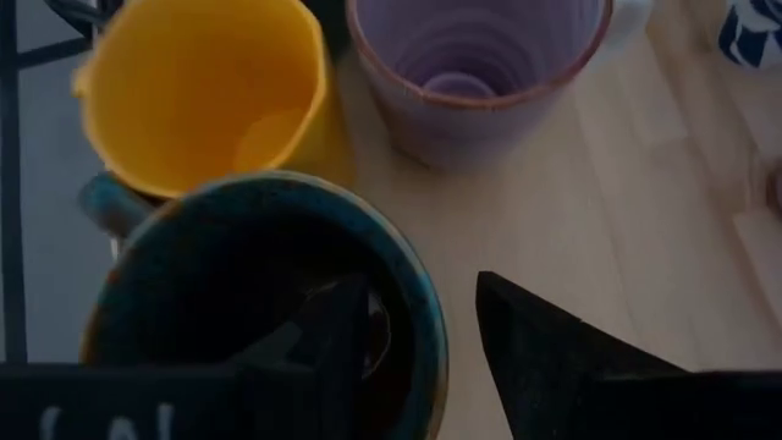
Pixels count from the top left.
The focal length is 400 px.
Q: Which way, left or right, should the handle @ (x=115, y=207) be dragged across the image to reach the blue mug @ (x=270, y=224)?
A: right
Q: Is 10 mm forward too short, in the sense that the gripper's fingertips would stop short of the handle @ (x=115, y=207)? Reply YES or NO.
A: YES.
